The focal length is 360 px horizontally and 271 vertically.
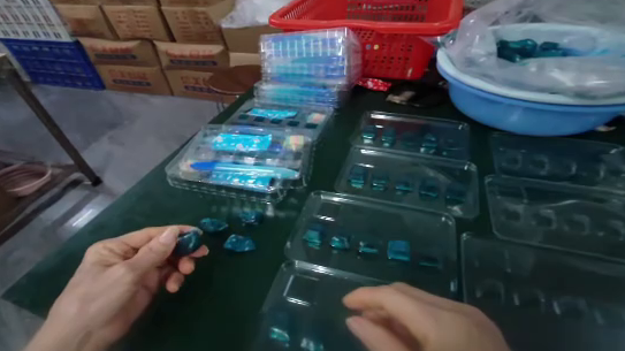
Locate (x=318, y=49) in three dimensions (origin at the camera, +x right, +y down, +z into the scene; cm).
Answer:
(1.1, -26.1, 52.7)

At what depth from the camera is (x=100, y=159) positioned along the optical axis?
1659 mm

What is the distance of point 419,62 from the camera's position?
64.6cm

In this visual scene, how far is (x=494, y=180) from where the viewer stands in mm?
465

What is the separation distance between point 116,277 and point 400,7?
121.0cm

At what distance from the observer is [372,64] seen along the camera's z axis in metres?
0.626

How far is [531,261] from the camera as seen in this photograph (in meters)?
0.381

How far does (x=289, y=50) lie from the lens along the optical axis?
0.536m

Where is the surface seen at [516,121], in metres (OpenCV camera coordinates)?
(0.281, -0.105, 0.524)

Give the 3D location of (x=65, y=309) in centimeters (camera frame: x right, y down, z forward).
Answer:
(-16.5, 11.6, 26.0)

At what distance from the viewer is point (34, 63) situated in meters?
2.162

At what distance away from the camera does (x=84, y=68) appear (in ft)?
6.837

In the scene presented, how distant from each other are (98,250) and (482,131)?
50.8 cm

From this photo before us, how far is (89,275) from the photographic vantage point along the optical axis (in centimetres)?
27.4
